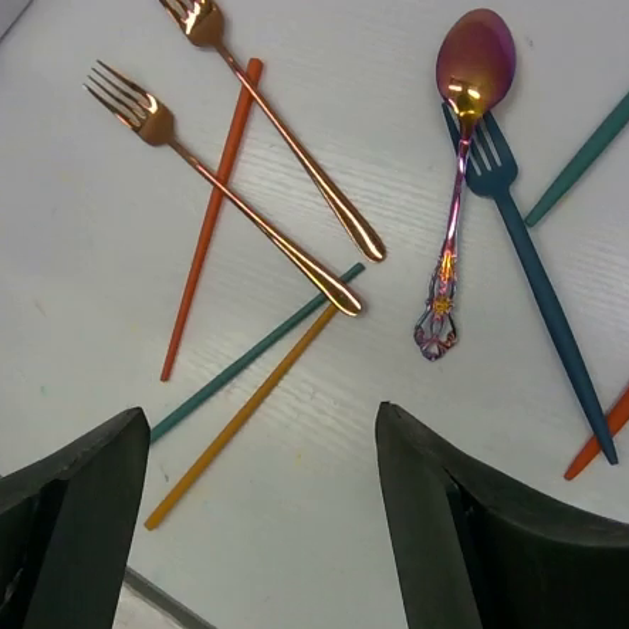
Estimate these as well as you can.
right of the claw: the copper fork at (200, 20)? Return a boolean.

false

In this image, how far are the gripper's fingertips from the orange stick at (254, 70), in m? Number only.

0.227

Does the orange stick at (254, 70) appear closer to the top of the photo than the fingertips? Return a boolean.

true

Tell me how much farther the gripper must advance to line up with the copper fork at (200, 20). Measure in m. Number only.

0.253

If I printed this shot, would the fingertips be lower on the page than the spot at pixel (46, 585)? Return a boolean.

false

